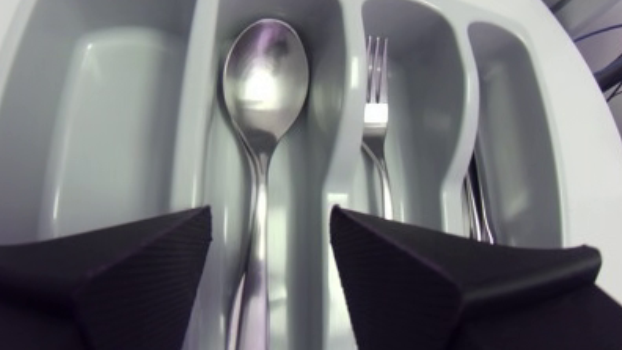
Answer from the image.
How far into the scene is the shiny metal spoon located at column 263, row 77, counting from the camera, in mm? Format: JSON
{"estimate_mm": 165}
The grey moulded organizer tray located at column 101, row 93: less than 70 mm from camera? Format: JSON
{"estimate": false}
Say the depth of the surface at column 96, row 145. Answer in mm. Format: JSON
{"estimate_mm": 155}
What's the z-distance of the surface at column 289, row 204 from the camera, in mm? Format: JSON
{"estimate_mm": 177}
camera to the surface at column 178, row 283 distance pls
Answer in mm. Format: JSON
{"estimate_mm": 94}
